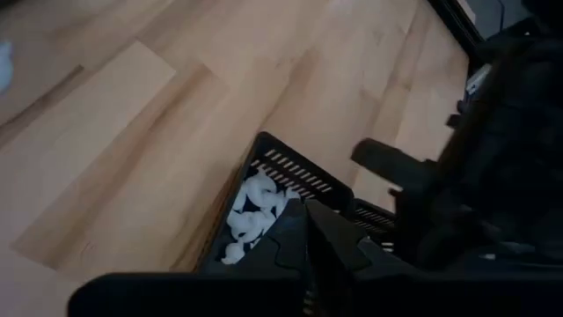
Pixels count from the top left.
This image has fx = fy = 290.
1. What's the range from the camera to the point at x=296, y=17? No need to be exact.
37 centimetres
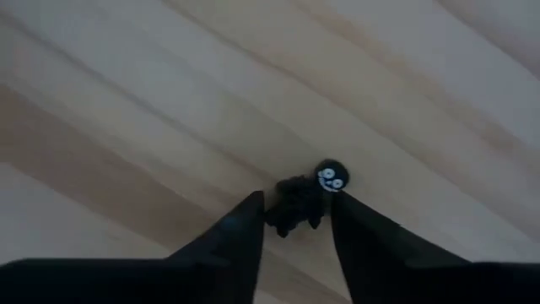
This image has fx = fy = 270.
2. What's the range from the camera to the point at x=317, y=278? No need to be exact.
12 centimetres
